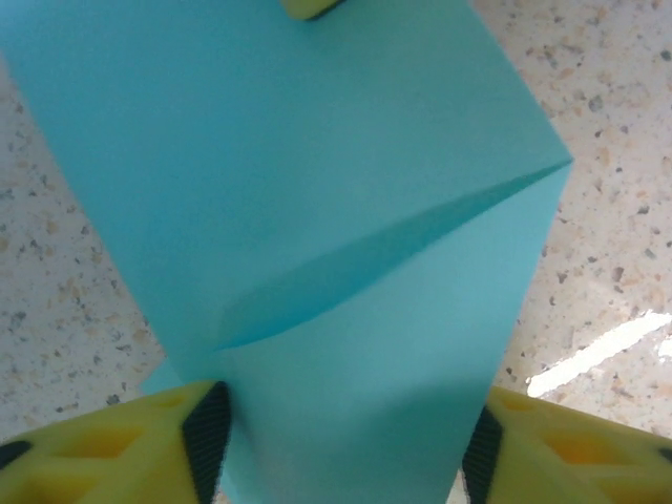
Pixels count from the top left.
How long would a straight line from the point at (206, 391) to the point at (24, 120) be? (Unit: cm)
9
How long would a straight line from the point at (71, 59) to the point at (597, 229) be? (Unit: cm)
14
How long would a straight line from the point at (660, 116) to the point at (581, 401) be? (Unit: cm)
7
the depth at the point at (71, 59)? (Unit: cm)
10
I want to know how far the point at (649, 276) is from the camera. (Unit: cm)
10
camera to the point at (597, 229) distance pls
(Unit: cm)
10
